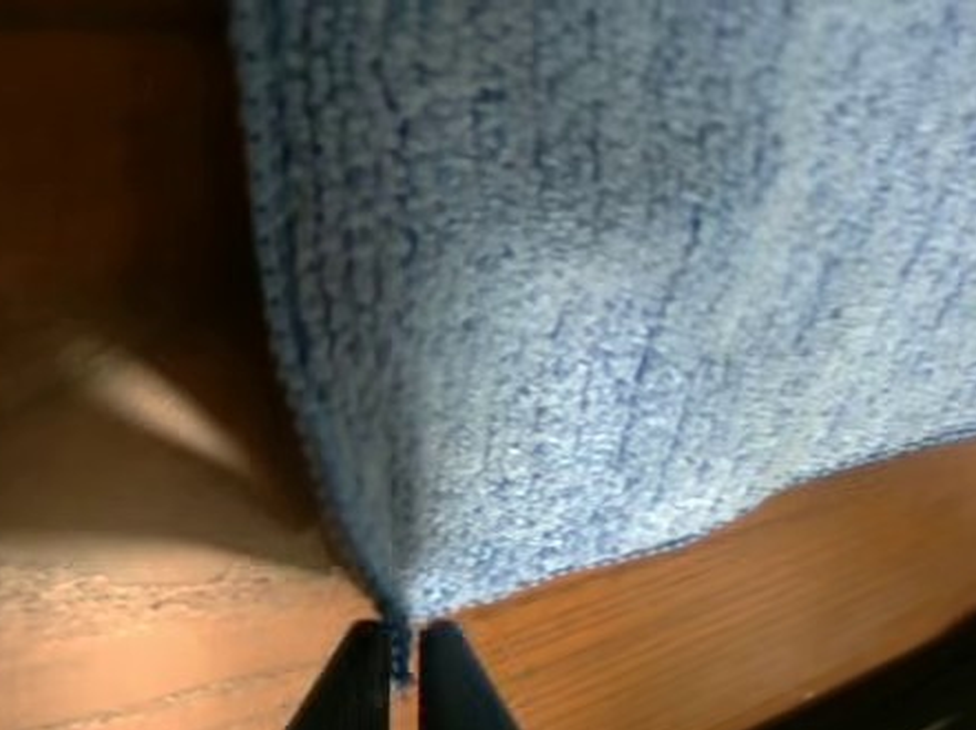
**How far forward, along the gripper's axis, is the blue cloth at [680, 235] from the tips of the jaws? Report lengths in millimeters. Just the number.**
16

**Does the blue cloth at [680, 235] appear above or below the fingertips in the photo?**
above

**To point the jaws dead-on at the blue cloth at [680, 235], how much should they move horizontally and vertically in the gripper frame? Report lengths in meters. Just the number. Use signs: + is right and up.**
+0.035, +0.052

